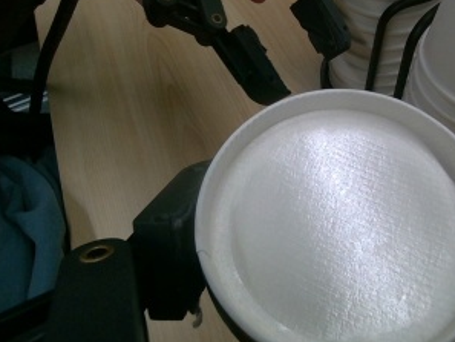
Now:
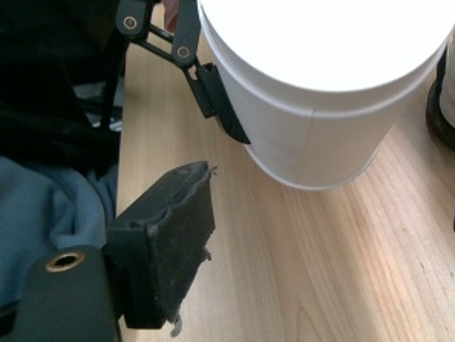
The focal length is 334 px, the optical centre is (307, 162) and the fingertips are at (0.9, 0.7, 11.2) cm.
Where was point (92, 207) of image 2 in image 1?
[41, 187]
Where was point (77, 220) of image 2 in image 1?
[28, 199]
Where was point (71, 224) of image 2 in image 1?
[22, 203]
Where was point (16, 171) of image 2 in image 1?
out of view
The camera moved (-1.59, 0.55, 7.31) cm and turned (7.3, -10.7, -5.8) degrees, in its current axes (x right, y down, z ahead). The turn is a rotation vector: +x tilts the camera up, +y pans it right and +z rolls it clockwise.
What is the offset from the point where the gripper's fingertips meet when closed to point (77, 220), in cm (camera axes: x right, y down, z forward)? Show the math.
Match in image 1: (28, 199)
Lens distortion: small
With the camera's turn undone = (28, 199) rotated by (-7.3, 10.7, 5.8) degrees = (113, 213)
Shift in x = 113 - 77 = 36 px
Pixels from centre = 113 - 307 = -194 px
Depth = (focal length * move right - pixels from centre * move ahead) / shift = (334 * (-1.59) - (-194) * 7.31) / 36 = (-531.06 - (-1418.14)) / 36 = 887.08 / 36 = 24.6 cm
Right of the camera ≈ -17.1 cm
Down from the camera ≈ 4.3 cm
Offset = (right, down, depth) - fingertips = (-17.1, 4.3, 24.6) - (0.9, 0.7, 11.2) = (-18.0, 3.6, 13.4) cm
If I closed now, would that point be between the fingertips? no
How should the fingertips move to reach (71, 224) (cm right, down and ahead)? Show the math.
Match in image 1: (22, 203)
Lens distortion: small
With the camera's turn undone = (22, 203) rotated by (-7.3, 10.7, 5.8) degrees = (108, 216)
Shift in x = 108 - 71 = 37 px
Pixels from centre = 108 - 307 = -199 px
Depth = (focal length * move right - pixels from centre * move ahead) / shift = (334 * (-1.59) - (-199) * 7.31) / 37 = (-531.06 - (-1454.69)) / 37 = 923.63 / 37 = 25.0 cm
Right of the camera ≈ -17.8 cm
Down from the camera ≈ 4.7 cm
Offset = (right, down, depth) - fingertips = (-17.8, 4.7, 25.0) - (0.9, 0.7, 11.2) = (-18.7, 4.0, 13.8) cm
If I closed now, would that point be between the fingertips? no
